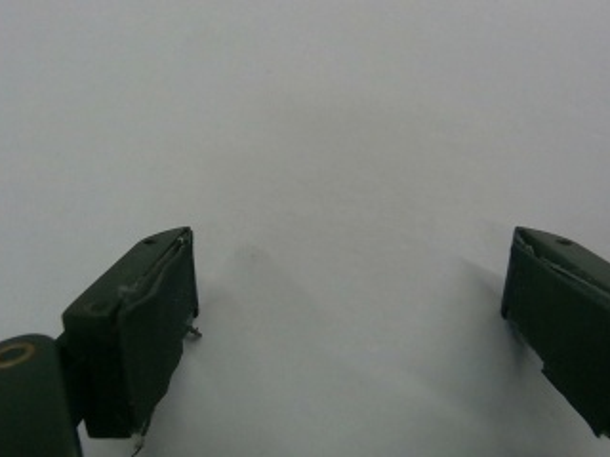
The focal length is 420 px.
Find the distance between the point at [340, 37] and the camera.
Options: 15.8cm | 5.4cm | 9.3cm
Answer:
15.8cm
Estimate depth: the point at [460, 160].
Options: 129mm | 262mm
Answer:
129mm
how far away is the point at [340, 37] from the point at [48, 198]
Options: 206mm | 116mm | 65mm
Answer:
116mm
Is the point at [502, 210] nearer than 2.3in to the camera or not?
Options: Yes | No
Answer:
No
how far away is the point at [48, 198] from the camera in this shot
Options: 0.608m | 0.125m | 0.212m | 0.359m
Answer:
0.125m
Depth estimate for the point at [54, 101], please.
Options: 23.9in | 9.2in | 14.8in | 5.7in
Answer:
5.7in
